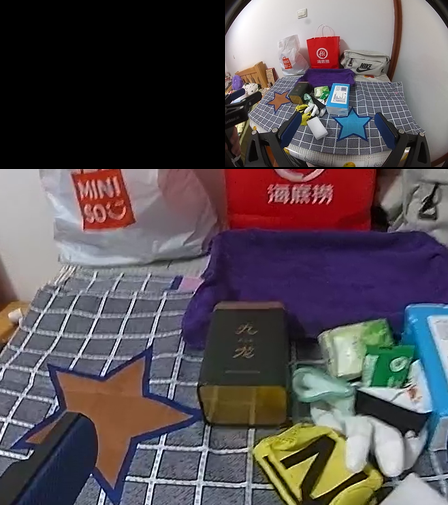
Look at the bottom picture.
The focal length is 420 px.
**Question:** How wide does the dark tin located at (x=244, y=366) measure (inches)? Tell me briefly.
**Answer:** Probably around 3.1 in.

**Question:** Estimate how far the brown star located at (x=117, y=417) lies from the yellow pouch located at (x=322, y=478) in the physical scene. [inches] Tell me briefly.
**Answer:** My estimate is 8.2 in.

